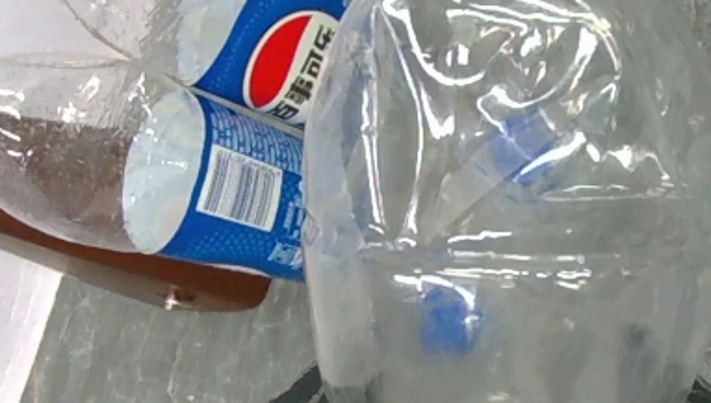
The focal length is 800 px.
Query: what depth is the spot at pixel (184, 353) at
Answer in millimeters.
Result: 528 millimeters
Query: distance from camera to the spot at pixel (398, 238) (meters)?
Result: 0.086 meters
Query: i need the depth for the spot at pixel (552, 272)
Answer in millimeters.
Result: 81 millimeters
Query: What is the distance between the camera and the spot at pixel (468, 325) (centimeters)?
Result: 8.3 centimeters
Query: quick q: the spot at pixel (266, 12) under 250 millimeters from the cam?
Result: no
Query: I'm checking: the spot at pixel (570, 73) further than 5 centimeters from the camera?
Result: yes
